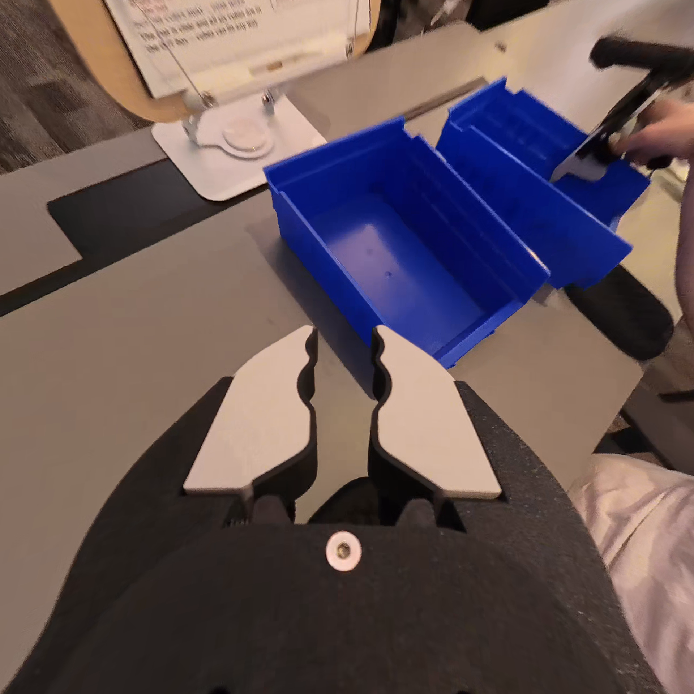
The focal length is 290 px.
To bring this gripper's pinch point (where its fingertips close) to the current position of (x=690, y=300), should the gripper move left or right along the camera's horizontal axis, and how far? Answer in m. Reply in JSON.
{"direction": "right", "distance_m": 0.492}

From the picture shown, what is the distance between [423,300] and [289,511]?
0.31m

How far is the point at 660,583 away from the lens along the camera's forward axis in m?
0.32

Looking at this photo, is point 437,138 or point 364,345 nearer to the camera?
point 364,345

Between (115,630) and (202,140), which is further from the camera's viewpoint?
(202,140)

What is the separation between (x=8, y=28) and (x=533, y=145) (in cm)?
238.1

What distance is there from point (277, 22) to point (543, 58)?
2.788ft

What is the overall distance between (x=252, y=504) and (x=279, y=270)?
365mm

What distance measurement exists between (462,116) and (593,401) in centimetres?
45.5

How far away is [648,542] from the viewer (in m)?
0.35

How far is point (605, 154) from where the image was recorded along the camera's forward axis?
0.43 m

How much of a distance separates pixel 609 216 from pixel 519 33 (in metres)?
0.69

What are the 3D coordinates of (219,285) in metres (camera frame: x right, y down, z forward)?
(-0.163, -0.078, 0.370)

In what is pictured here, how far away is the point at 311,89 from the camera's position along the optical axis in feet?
1.70

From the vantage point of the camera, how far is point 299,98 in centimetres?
50.6

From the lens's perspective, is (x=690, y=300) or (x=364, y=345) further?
(x=690, y=300)

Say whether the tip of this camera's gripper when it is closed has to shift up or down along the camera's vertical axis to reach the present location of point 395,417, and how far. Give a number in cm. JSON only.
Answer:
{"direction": "down", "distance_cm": 2.7}

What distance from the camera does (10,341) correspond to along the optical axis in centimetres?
30.8

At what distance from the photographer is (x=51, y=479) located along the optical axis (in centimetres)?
27.7

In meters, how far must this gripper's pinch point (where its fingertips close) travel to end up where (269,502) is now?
0.10

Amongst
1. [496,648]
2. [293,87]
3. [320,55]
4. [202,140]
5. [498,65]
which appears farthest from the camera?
[498,65]

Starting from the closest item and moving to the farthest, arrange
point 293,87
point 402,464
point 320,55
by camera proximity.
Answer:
1. point 402,464
2. point 320,55
3. point 293,87

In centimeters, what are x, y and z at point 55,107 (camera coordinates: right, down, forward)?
(-126.7, -104.2, 126.6)

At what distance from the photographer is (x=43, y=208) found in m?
0.36

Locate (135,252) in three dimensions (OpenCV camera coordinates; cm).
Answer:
(-26.5, -11.8, 36.4)

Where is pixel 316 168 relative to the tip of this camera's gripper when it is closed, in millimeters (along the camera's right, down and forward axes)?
(-37, -212, 216)

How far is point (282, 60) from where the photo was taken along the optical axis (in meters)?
0.32
